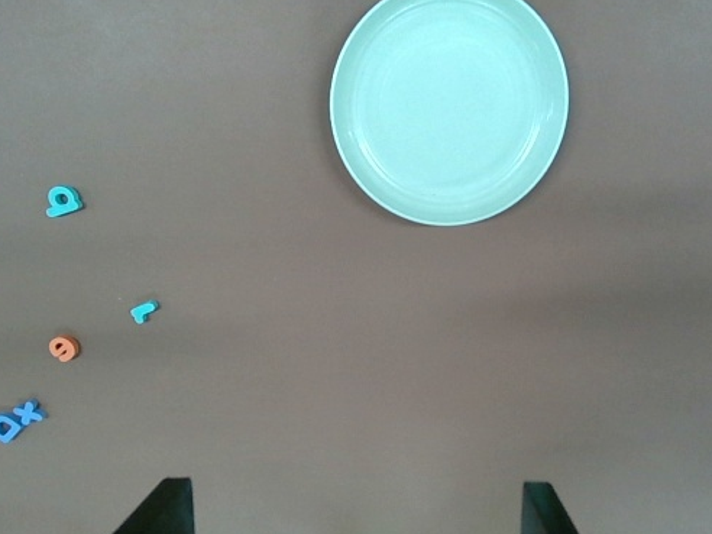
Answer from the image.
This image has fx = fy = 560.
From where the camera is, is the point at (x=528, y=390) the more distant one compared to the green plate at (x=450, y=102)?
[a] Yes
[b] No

[a]

